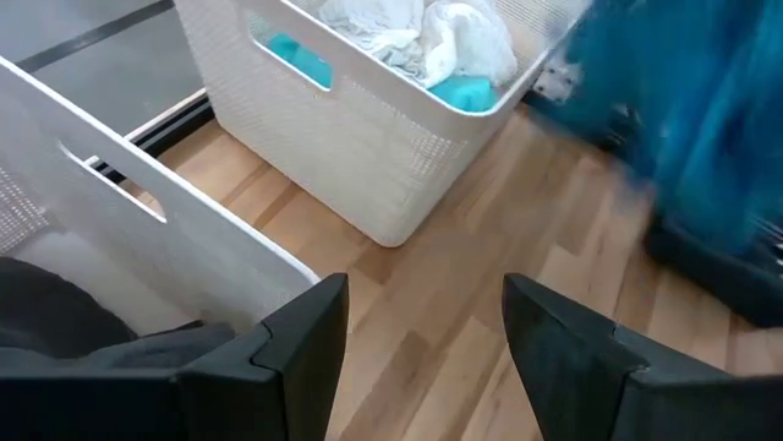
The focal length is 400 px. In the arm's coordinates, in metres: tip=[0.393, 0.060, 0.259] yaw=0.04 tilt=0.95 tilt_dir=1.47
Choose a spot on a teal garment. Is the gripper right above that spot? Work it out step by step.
Teal garment: pixel (466, 92)
Where the gripper would land: (345, 422)
Offset right in the picture: about 0.095 m
Offset up in the picture: about 0.300 m
Picture right, in the arm's axes = (cos(yaw), sin(yaw)) = (cos(0.04), sin(0.04)) = (0.999, 0.040)
Picture up, in the arm's axes = (-sin(yaw), cos(yaw)) = (-0.040, 0.999)
Move = offset right * picture right + offset up * picture up = 0.095 * (0.999, 0.040) + 0.300 * (-0.040, 0.999) = (0.083, 0.303) m
New position = tip + move = (0.393, 0.060) + (0.083, 0.303) = (0.476, 0.363) m
Distance to move = sqrt(0.083^2 + 0.303^2) = 0.314 m
Lined up (within 0.02 m)? 0.314 >= 0.02, so no
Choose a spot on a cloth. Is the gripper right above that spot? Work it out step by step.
Cloth: pixel (438, 38)
Where the gripper would land: (345, 422)
Offset right in the picture: about 0.059 m
Offset up in the picture: about 0.340 m
Picture right, in the arm's axes = (cos(yaw), sin(yaw)) = (cos(0.04), sin(0.04)) = (0.999, 0.040)
Picture up, in the arm's axes = (-sin(yaw), cos(yaw)) = (-0.040, 0.999)
Move = offset right * picture right + offset up * picture up = 0.059 * (0.999, 0.040) + 0.340 * (-0.040, 0.999) = (0.045, 0.342) m
New position = tip + move = (0.393, 0.060) + (0.045, 0.342) = (0.438, 0.402) m
Distance to move = sqrt(0.045^2 + 0.342^2) = 0.345 m
Lined up (within 0.02 m)? 0.345 >= 0.02, so no
